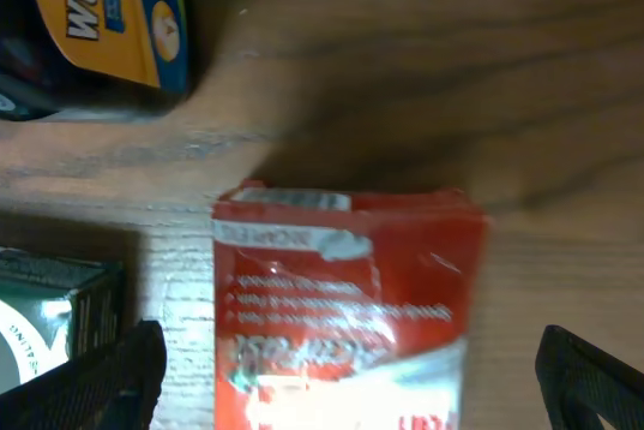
What move in the gripper's own frame would carry the fingertips to the green Zam-Buk box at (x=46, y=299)?
Options: right: 8.7 centimeters, then up: 0.2 centimeters, then forward: 1.8 centimeters | left: 8.7 centimeters, then up: 0.2 centimeters, then forward: 1.8 centimeters

left: 8.7 centimeters, then up: 0.2 centimeters, then forward: 1.8 centimeters

